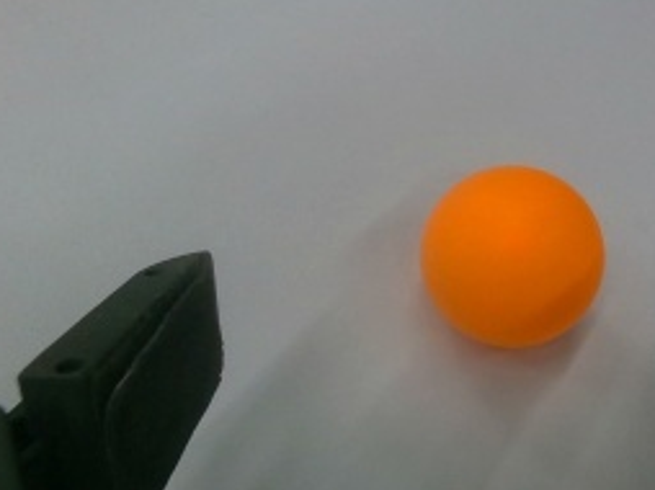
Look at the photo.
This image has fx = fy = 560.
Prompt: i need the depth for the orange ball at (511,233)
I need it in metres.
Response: About 0.108 metres

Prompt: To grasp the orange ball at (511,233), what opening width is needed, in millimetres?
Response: About 37 millimetres

